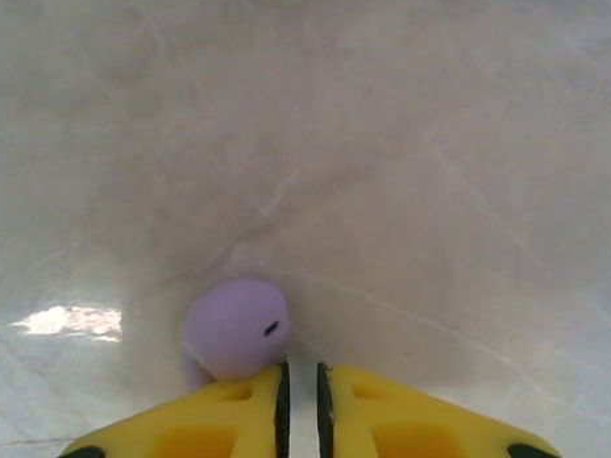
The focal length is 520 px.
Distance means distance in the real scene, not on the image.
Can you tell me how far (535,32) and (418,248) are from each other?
0.038m

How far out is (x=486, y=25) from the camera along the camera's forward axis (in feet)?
0.249

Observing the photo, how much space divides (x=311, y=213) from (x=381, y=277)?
0.017m

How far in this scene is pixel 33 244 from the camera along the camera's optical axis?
81 mm

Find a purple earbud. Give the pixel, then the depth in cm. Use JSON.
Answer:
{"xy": [233, 329], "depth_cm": 8.5}

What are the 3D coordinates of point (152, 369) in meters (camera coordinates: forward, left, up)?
(0.091, 0.027, -0.024)

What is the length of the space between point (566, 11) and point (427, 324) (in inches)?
2.21

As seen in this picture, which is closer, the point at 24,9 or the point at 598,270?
the point at 24,9

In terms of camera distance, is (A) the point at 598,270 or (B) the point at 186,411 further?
(A) the point at 598,270

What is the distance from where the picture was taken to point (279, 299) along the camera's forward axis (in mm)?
87

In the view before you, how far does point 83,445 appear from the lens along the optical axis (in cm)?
6.4

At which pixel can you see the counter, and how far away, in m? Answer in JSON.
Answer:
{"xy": [473, 142], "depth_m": 0.083}

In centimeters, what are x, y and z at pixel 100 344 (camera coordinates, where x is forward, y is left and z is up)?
(8.9, 3.5, -2.0)

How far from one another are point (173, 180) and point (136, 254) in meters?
0.014

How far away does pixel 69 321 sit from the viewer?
0.283 ft

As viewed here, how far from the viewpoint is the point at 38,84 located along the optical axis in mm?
72

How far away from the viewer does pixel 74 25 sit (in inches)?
2.73

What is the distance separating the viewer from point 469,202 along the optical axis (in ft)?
0.284
